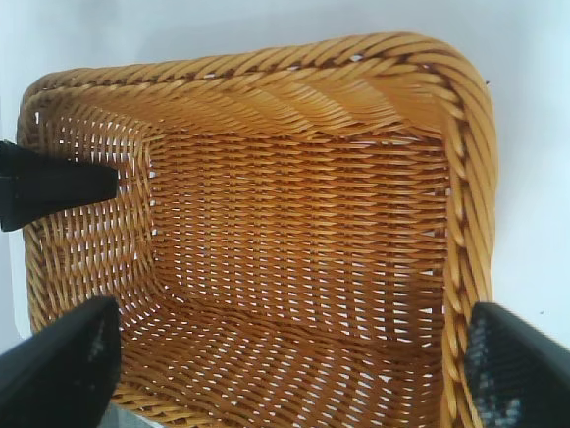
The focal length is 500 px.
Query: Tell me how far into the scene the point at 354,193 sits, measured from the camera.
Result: Around 12.7 inches
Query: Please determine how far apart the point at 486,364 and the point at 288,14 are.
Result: Around 12.0 inches
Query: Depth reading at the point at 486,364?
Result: Around 4.4 inches
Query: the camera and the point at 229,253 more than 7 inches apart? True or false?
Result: True
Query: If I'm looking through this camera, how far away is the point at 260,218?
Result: Around 14.7 inches
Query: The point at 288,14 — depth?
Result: Around 14.0 inches
